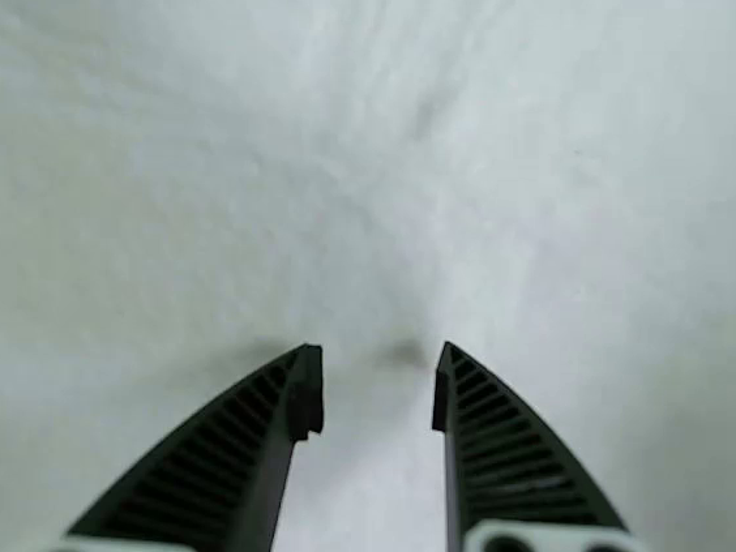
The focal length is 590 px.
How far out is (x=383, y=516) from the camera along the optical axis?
0.134 m

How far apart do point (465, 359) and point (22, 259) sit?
9.6 cm

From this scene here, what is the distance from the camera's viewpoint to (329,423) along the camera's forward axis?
131 mm

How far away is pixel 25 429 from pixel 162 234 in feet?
0.175

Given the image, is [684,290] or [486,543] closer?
[486,543]

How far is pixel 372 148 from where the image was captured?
4.94 inches

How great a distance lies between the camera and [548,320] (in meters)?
0.131

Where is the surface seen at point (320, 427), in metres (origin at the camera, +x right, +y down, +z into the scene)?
(-0.010, 0.033, 0.127)

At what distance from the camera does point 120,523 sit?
0.264 feet

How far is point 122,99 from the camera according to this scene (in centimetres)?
12.2

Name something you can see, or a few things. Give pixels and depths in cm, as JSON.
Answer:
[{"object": "table", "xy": [326, 124], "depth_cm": 12.5}]

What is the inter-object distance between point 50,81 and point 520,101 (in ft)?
0.323

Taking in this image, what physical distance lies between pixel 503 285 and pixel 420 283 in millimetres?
18

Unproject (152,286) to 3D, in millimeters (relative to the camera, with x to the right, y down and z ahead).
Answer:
(-47, 2, 127)

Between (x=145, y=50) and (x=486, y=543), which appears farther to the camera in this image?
(x=145, y=50)

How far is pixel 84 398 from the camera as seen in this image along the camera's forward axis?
128 mm

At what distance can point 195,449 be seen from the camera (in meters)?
0.096

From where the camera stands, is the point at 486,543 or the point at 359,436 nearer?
the point at 486,543
